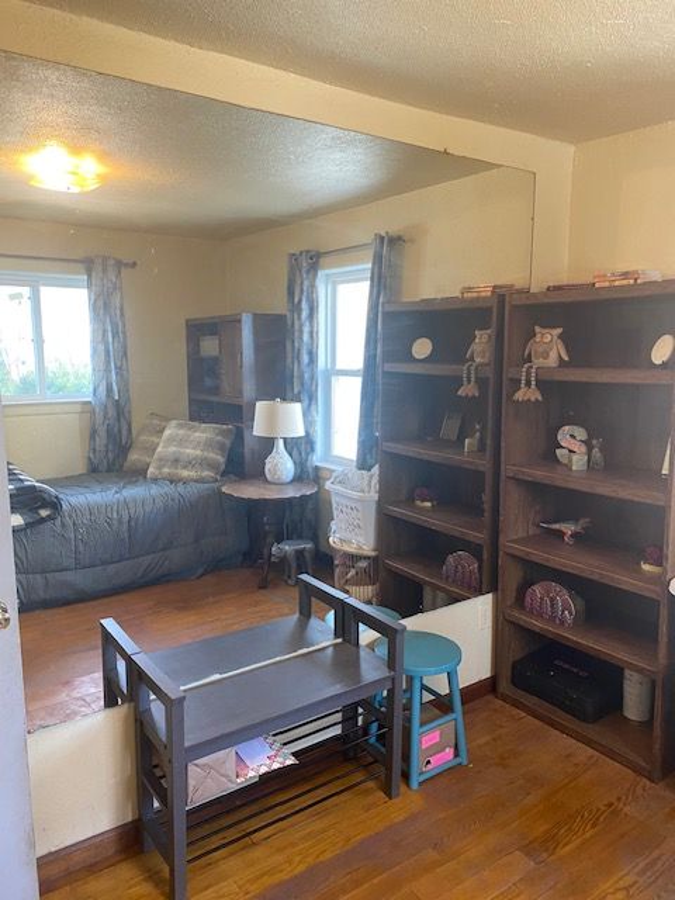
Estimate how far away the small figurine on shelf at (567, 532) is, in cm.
266.2
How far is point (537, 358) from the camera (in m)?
2.54
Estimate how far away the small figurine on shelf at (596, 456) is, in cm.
257.8
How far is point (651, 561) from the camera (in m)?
2.30
